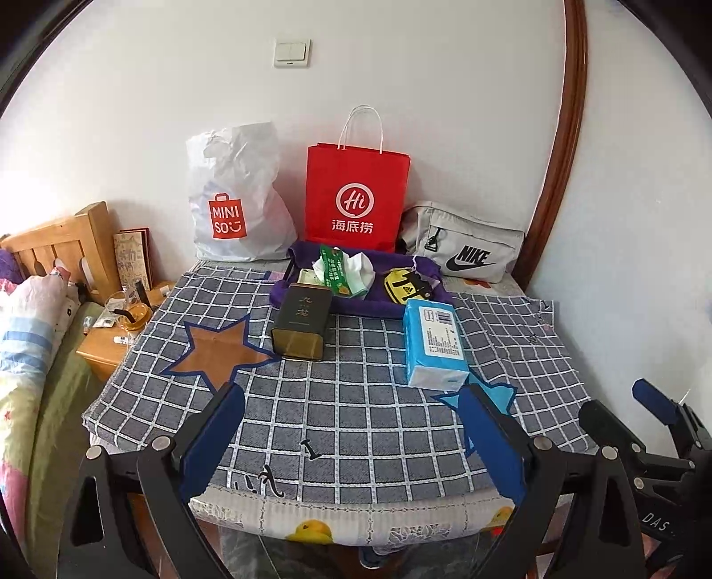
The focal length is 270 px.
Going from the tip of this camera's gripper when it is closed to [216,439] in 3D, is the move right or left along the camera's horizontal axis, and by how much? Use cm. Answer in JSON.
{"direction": "left", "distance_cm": 4.8}

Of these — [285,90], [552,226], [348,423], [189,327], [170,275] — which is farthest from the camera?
[170,275]

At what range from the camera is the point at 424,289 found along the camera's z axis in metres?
0.548

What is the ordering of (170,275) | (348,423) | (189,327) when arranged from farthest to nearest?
(170,275) > (189,327) > (348,423)

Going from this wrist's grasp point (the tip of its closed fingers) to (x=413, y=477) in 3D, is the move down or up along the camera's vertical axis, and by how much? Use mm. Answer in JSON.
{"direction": "down", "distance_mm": 175}

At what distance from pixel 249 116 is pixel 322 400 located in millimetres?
684

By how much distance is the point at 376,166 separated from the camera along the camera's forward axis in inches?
21.34

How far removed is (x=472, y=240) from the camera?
637 millimetres

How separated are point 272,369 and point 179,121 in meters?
0.721

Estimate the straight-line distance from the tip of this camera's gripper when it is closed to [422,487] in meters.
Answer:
0.251

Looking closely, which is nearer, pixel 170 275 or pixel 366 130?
pixel 366 130

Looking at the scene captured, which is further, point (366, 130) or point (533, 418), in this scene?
point (366, 130)

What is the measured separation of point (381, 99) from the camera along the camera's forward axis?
0.534 m

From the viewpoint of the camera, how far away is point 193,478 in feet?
0.200

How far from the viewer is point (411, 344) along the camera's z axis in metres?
0.414

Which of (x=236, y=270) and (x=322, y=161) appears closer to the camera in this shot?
(x=322, y=161)

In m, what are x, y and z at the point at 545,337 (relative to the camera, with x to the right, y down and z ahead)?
(0.469, 0.067, 0.540)

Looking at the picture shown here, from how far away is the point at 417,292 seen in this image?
554 millimetres

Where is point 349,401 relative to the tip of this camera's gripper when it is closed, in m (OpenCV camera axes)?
(-0.004, 0.096, 0.244)

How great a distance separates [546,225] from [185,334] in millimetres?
1020

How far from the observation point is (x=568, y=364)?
467 millimetres

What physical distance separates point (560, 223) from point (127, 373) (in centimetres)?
113.5

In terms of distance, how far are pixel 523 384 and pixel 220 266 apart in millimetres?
692

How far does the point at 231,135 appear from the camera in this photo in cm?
40.5

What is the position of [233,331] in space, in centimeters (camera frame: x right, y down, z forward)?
(-20.8, 3.7, 44.7)

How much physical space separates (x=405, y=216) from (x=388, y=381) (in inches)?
18.50

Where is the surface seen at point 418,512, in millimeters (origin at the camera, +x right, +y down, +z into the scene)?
(80, 244, 255)
